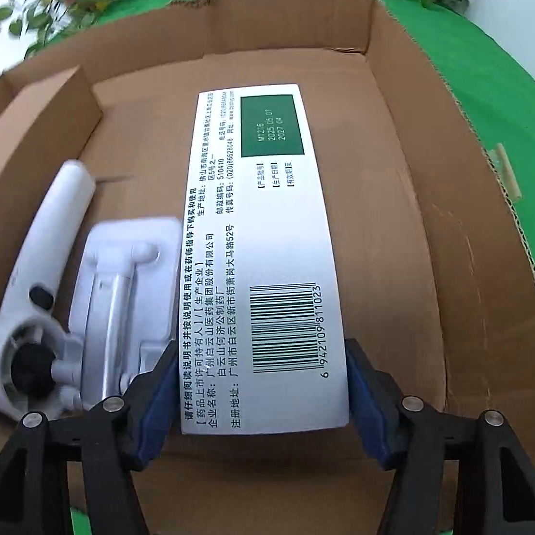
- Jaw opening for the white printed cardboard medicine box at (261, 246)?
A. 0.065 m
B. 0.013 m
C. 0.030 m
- A.
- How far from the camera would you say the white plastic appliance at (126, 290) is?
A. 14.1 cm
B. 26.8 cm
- A.
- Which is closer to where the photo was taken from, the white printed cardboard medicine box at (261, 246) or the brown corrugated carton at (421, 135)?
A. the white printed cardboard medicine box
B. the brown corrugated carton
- A.
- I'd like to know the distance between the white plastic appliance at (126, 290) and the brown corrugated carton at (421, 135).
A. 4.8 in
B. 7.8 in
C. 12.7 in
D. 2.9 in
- B.
